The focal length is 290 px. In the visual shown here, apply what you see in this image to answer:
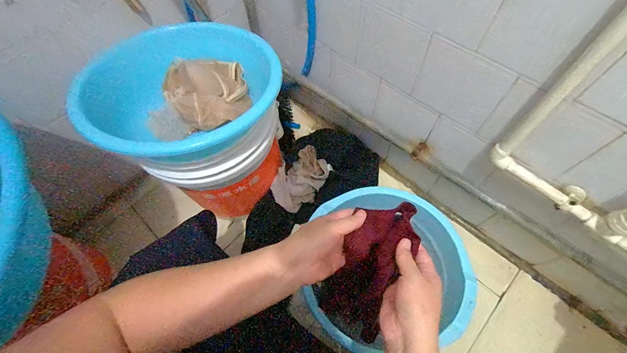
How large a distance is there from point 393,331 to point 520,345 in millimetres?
596

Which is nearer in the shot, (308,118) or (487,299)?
(487,299)

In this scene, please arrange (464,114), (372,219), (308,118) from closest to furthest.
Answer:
(372,219) < (464,114) < (308,118)

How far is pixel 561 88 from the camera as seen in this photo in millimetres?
386

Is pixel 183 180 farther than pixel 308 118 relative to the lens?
No

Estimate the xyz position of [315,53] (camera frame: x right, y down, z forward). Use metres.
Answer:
(0.004, -0.308, 0.725)

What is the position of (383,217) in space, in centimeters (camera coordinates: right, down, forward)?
(9.5, 5.5, 39.1)

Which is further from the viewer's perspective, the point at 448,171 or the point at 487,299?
the point at 487,299

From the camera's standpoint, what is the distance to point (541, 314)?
686 mm

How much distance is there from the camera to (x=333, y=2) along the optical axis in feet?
1.955

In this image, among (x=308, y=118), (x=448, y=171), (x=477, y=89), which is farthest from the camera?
(x=308, y=118)

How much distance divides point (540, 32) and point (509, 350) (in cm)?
68.9

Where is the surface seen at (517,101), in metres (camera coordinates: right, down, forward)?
(0.326, -0.121, 0.463)

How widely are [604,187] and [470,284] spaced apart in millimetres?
274

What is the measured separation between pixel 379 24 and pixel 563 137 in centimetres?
37.2

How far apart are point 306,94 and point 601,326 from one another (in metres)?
0.948

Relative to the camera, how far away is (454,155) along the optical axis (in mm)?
632

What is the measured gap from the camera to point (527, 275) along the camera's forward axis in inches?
28.57

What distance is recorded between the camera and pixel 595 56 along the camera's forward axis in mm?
341

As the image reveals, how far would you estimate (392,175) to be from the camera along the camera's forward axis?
0.847 metres

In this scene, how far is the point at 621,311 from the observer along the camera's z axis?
637 mm

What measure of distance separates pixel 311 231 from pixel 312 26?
530 mm

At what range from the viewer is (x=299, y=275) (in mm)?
330
